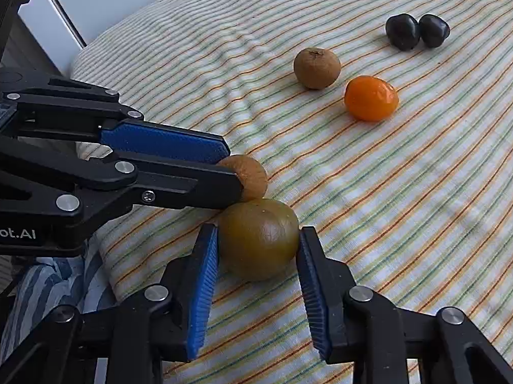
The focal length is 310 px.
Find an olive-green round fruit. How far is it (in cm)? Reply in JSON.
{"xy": [259, 240], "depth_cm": 10.9}
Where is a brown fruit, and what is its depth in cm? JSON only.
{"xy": [252, 176], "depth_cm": 13.6}
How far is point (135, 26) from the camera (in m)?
0.276
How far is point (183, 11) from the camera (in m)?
0.264
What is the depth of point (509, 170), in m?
0.128
